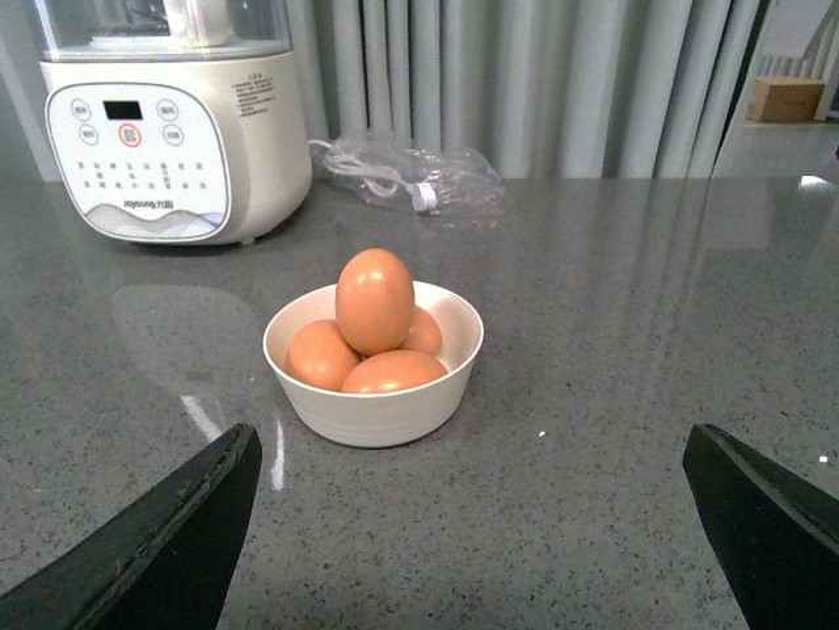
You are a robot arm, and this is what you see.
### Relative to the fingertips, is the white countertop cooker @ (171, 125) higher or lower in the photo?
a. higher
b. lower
a.

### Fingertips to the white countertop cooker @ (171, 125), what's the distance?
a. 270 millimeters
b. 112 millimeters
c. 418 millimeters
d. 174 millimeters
c.

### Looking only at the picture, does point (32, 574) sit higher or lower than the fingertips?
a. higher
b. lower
b.

